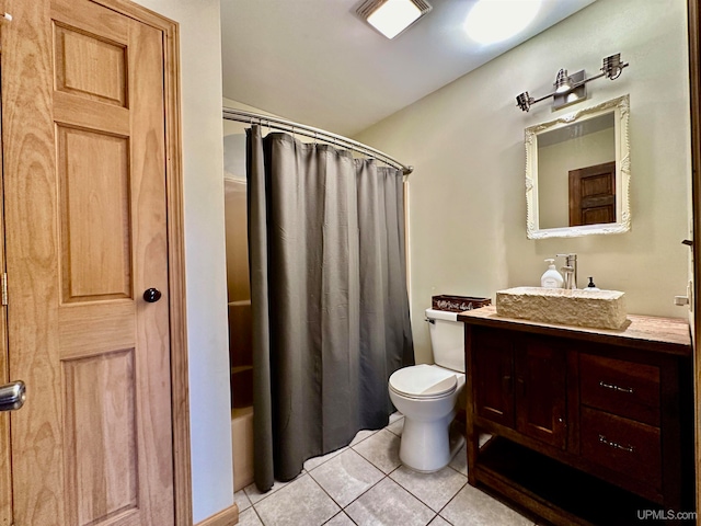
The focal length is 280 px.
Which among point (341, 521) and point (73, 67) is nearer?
point (73, 67)

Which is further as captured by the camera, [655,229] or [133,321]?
[655,229]

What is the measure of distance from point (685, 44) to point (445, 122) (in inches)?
43.8

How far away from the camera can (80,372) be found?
0.91 meters

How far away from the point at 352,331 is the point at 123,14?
1.70 metres

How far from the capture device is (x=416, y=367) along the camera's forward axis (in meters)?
1.79

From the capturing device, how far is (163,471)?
104 cm

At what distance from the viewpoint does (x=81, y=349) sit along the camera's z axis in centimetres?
91

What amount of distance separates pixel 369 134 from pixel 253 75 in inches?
43.6

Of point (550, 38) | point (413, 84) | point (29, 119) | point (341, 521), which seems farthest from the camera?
point (413, 84)

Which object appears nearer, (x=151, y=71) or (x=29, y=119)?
(x=29, y=119)

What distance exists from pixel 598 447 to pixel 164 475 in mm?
1616

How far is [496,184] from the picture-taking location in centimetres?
177

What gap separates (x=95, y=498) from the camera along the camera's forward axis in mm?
931

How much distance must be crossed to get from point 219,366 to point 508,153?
196 centimetres

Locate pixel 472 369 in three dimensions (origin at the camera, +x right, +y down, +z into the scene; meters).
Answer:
(0.61, 0.53, 1.39)

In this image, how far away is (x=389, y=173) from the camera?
2088mm

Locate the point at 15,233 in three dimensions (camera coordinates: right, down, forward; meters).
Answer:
(-0.98, -0.09, 0.82)

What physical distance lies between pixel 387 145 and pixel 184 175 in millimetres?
1797

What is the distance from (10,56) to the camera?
82cm

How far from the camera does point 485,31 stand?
5.01 feet

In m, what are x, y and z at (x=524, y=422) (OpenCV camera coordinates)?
(0.76, 0.70, 1.23)

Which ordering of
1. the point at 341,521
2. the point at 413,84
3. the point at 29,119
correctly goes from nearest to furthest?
the point at 29,119 → the point at 341,521 → the point at 413,84
